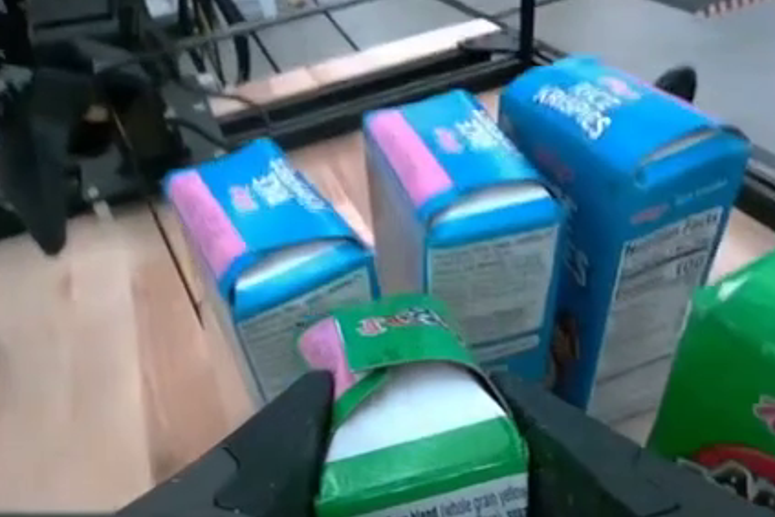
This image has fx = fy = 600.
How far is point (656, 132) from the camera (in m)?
0.149
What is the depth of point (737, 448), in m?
0.126
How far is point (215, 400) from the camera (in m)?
0.338
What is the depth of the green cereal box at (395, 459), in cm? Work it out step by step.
Real size ≈ 2.7 cm
Endpoints: (324, 462), (525, 456)
Size in pixels = √((525 − 324)² + (462 − 456)²) = 201 px
Distance = focal length × real size ÷ size in pixels = 600 × 2.7 ÷ 201 = 8.1 cm
